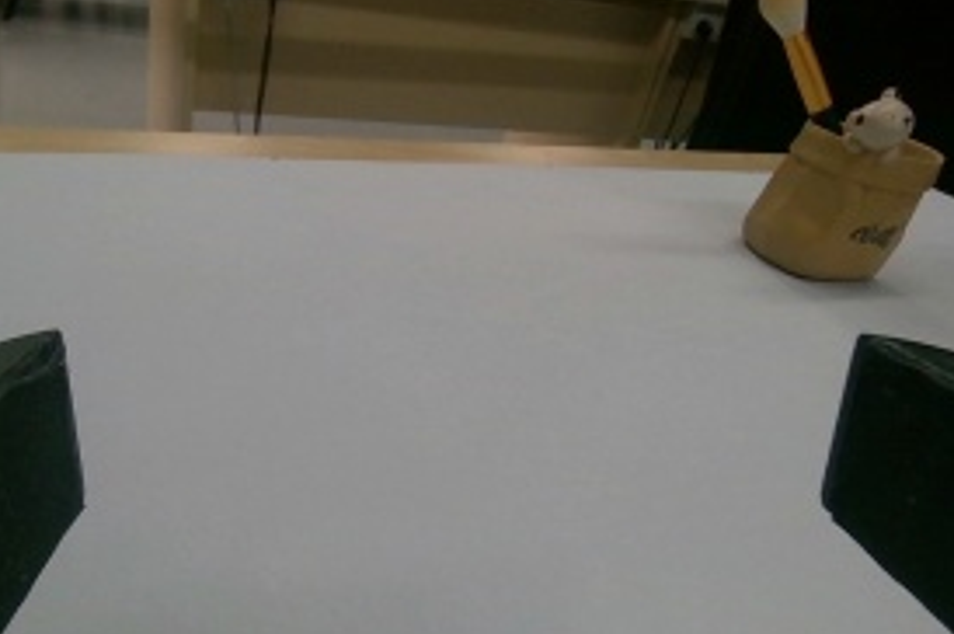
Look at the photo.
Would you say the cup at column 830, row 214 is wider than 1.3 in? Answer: yep
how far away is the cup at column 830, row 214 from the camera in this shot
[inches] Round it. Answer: 16 in or so.
